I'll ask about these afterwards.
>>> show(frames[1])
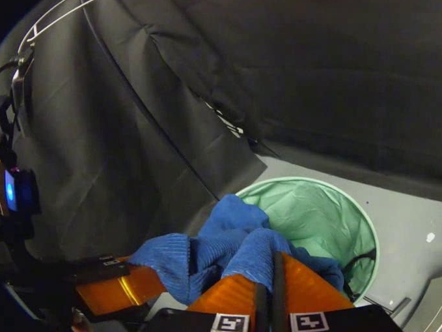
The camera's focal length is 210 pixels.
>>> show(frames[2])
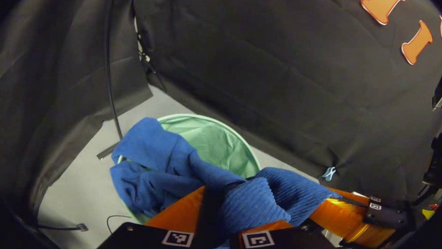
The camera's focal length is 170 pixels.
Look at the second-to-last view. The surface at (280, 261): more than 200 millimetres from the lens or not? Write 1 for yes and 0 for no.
0
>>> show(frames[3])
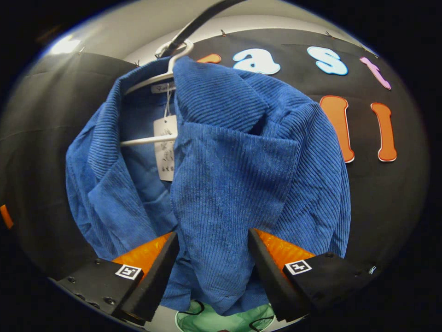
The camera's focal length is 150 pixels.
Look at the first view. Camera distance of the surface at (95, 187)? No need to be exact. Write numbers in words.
eight hundred fifty-four millimetres
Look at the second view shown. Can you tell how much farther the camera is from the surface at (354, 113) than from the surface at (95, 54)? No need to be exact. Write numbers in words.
one hundred eleven millimetres
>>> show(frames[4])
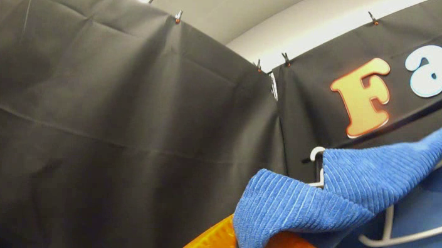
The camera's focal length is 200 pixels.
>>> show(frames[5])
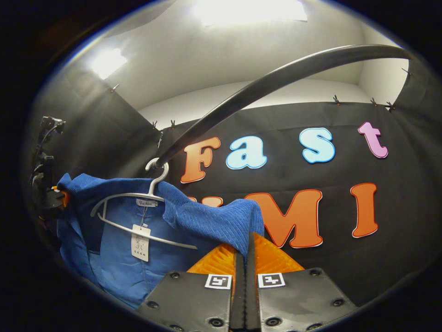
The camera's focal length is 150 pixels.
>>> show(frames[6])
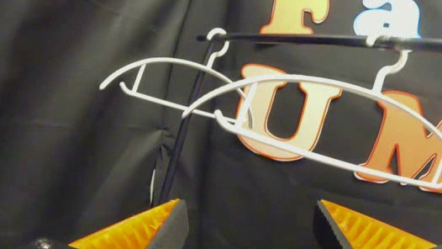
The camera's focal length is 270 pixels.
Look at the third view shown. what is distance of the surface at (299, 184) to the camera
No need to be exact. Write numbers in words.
one hundred forty millimetres
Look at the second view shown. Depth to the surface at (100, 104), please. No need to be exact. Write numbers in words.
six hundred eighty-eight millimetres
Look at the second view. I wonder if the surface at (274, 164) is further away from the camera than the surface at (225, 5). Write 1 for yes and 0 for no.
1
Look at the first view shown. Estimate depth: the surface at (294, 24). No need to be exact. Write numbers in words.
four hundred forty-seven millimetres
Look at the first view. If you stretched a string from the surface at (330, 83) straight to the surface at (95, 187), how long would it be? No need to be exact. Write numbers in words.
one thousand seventy-three millimetres
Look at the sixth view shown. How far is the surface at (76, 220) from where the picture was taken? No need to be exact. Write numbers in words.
seven hundred two millimetres
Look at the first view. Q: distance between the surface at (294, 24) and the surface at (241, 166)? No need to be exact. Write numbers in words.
seven hundred seventy-six millimetres
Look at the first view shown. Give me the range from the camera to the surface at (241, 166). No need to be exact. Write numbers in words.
one thousand fifty-seven millimetres
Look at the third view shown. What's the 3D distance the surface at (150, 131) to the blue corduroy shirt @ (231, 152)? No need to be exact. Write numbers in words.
one hundred twenty-six millimetres
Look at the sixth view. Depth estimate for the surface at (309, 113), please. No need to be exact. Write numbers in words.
seven hundred sixty-nine millimetres
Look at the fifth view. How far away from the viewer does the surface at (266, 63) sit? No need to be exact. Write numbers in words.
one thousand five hundred twenty-three millimetres
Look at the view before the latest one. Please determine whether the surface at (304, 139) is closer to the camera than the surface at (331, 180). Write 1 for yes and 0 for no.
0
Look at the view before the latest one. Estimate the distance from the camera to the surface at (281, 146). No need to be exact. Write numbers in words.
seven hundred sixty-five millimetres
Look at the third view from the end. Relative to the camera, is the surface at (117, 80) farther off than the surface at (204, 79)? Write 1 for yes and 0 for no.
0
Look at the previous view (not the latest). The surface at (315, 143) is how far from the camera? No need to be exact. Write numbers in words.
six hundred eighty millimetres
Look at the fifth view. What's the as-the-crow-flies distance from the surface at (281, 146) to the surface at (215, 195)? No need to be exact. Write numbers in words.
four hundred seventy-six millimetres
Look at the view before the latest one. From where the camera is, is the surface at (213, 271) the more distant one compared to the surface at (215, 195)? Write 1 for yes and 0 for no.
0
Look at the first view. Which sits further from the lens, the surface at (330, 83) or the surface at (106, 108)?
the surface at (106, 108)
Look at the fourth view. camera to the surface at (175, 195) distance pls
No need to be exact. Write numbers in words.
five hundred twenty-one millimetres
